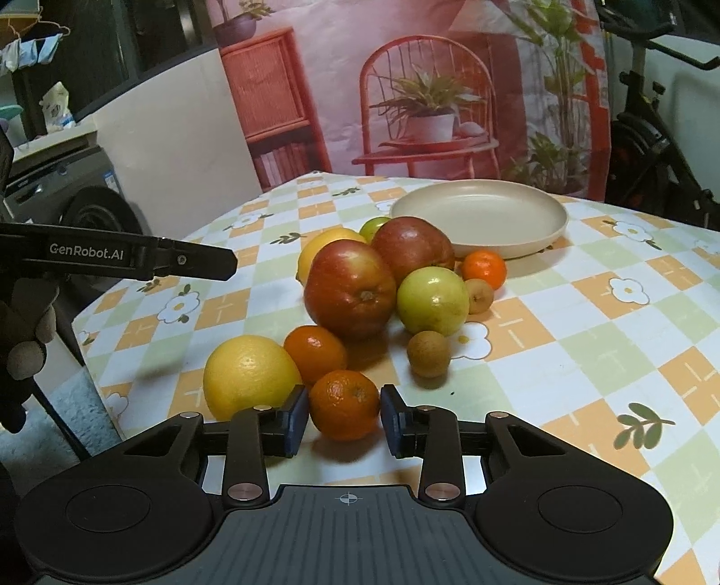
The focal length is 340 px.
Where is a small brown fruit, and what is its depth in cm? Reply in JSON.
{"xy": [428, 350], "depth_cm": 18.6}
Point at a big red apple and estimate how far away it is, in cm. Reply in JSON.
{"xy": [351, 283], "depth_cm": 19.5}
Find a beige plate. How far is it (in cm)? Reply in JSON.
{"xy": [513, 220], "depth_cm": 32.9}
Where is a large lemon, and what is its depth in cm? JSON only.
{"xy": [248, 370], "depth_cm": 15.7}
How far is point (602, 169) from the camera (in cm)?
87.9
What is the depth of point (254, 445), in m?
0.076
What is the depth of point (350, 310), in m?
0.200
